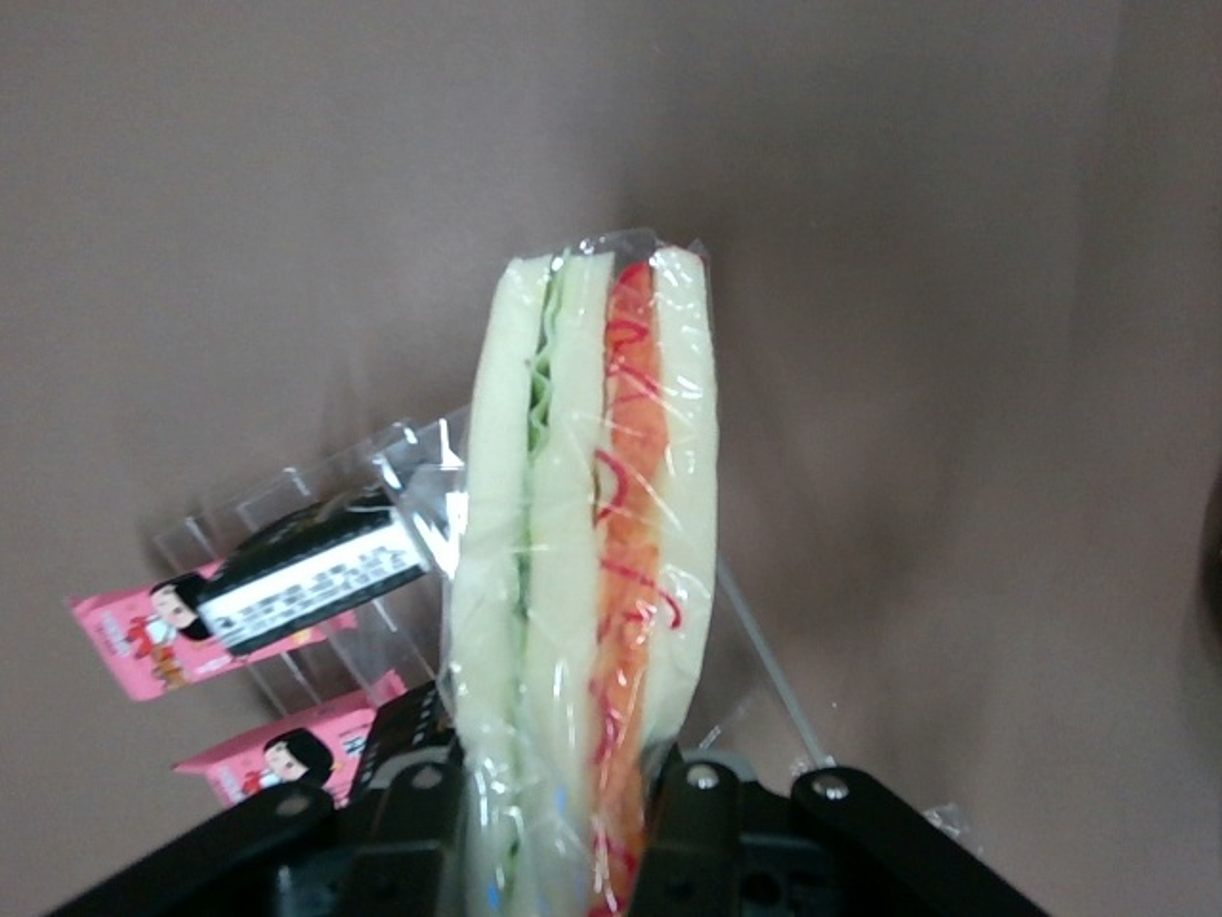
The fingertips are 224 mm off the tabletop.
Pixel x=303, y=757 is 68 mm above the tabletop.
